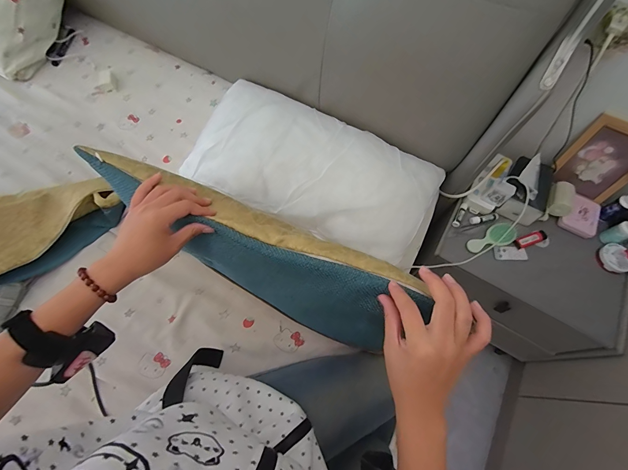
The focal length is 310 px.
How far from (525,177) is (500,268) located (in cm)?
22.1

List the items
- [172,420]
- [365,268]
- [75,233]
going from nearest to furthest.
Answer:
[172,420], [365,268], [75,233]

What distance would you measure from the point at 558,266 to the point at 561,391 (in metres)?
0.31

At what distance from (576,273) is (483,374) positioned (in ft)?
1.42

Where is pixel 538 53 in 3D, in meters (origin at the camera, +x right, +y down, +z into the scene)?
(0.350, -0.283, 0.485)

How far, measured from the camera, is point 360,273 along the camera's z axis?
1.196ft

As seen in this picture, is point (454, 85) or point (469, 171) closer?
point (454, 85)

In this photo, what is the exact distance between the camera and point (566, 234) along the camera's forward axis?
2.459 feet

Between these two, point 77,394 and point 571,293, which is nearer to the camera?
point 77,394

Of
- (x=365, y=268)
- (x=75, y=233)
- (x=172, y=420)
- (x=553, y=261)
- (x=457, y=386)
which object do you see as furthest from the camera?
(x=457, y=386)

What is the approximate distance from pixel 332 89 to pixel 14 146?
0.78 m

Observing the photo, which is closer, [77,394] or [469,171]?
[77,394]

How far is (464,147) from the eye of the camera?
64.6 cm

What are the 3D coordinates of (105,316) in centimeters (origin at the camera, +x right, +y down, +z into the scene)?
(-40.6, 15.9, 61.2)

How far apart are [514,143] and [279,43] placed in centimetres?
58.7

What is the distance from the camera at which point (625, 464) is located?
590mm

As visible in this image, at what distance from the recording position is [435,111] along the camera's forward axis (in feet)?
2.07

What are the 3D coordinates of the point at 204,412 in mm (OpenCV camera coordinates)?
(-107, 176, 309)

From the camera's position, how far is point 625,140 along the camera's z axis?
679 millimetres

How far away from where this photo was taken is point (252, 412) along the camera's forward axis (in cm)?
43.8

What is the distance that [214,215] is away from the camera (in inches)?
16.78

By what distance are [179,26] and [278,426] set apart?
0.95 m

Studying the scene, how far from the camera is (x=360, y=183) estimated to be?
627 mm
